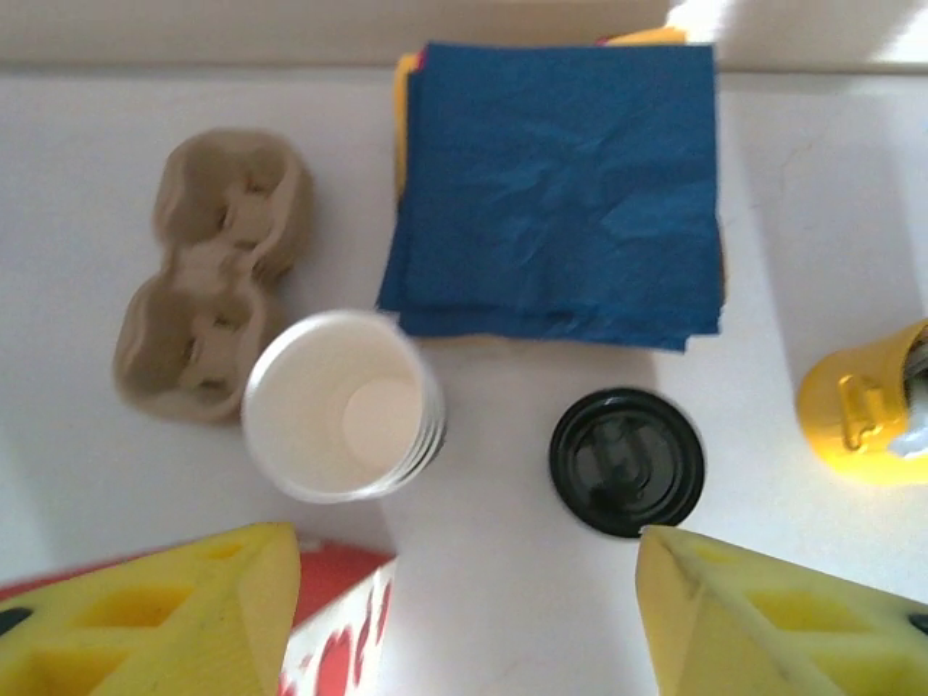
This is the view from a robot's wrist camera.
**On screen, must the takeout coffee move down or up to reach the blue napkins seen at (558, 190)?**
up

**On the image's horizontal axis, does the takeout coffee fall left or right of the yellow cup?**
left

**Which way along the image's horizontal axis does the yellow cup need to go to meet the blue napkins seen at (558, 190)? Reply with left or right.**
left

